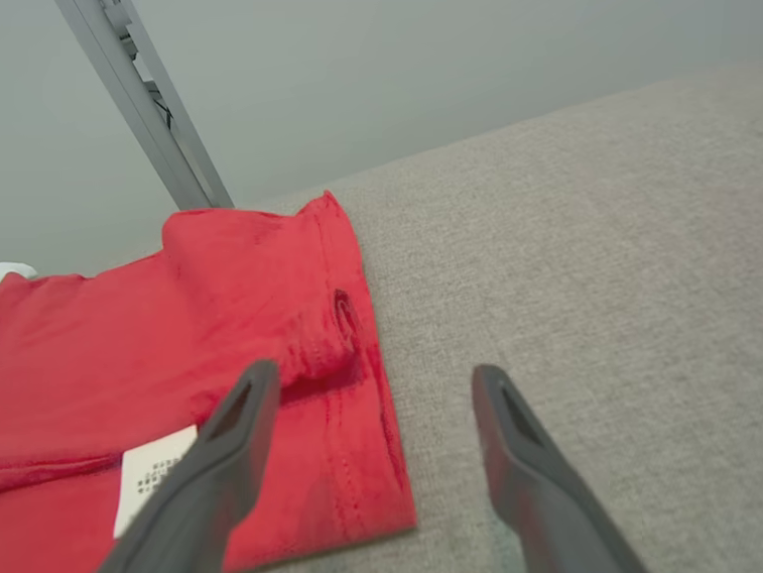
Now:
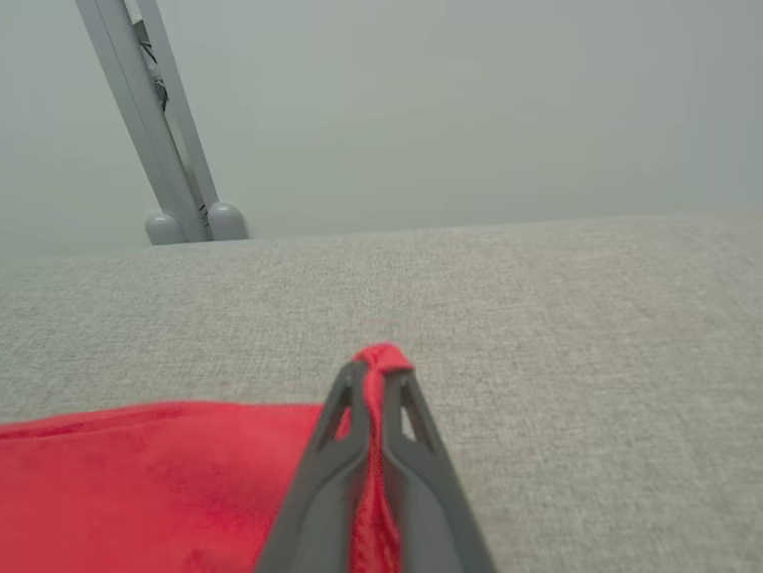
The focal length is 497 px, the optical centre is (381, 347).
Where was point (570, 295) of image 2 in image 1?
[511, 155]
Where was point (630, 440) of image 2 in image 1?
[554, 210]
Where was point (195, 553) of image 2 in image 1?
[287, 315]
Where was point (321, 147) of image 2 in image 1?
[311, 142]
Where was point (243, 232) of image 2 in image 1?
hidden
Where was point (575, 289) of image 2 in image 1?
[514, 151]
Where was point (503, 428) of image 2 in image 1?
[469, 226]
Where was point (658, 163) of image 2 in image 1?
[601, 86]
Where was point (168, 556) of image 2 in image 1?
[271, 321]
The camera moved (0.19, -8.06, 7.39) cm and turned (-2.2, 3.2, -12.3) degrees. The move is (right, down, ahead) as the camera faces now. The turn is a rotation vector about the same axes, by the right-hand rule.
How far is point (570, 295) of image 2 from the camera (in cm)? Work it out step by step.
Same point in image 1: (511, 155)
Lens distortion: small
Without the rotation = (511, 155) rotated by (2.2, -3.2, 12.3) degrees = (523, 165)
Parallax in y = 165 − 295 = -130 px
Pixels from centre = 165 − 347 = -182 px
Depth = (focal length × move down − pixels from centre × move ahead) / parallax = (497 × (-8.06) − (-182) × 7.39) / (-130) = (-4005.82 − (-1344.98)) / (-130) = -2660.84 / (-130) = 20.5 cm
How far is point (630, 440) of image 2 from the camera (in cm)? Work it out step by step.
Same point in image 1: (554, 210)
Lens distortion: small
Without the rotation = (554, 210) rotated by (2.2, -3.2, 12.3) degrees = (552, 229)
Parallax in y = 229 − 440 = -211 px
Pixels from centre = 229 − 347 = -118 px
Depth = (focal length × move down − pixels from centre × move ahead) / parallax = (497 × (-8.06) − (-118) × 7.39) / (-211) = (-4005.82 − (-872.02)) / (-211) = -3133.8 / (-211) = 14.9 cm
